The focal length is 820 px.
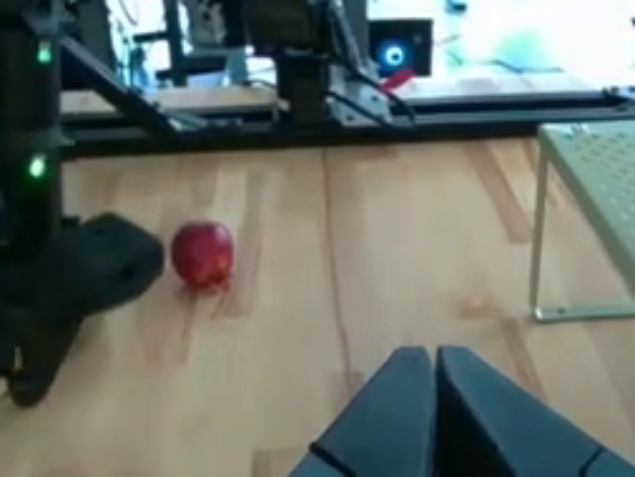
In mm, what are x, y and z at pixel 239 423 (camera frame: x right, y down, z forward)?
(-44, 107, 475)

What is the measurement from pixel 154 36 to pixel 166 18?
9.2cm

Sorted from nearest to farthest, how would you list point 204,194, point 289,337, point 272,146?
point 289,337 → point 204,194 → point 272,146

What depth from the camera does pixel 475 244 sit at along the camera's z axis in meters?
0.64

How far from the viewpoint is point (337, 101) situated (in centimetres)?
83.3

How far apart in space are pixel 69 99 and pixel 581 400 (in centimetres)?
65.7

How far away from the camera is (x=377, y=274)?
1.988 ft

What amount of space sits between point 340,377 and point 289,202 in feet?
0.79

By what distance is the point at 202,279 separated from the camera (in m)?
0.59

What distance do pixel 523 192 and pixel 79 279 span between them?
0.42 meters

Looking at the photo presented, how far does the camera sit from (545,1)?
361.8cm

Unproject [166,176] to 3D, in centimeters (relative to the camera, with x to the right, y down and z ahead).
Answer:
(-13.8, -5.7, 77.0)

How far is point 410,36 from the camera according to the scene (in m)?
2.22

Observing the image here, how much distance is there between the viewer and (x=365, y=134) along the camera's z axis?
0.81 metres

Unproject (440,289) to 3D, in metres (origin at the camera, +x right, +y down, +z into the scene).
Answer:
(0.089, 0.037, 0.585)

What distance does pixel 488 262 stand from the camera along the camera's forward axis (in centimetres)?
61.3

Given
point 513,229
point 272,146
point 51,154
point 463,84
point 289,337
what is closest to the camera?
point 51,154

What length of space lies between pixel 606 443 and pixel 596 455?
41.0 cm

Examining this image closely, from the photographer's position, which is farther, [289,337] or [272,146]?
[272,146]

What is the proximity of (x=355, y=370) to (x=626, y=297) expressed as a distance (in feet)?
0.68

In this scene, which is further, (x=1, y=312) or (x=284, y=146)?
(x=284, y=146)

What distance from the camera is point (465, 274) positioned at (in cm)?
60.1

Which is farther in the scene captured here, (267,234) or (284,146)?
(284,146)
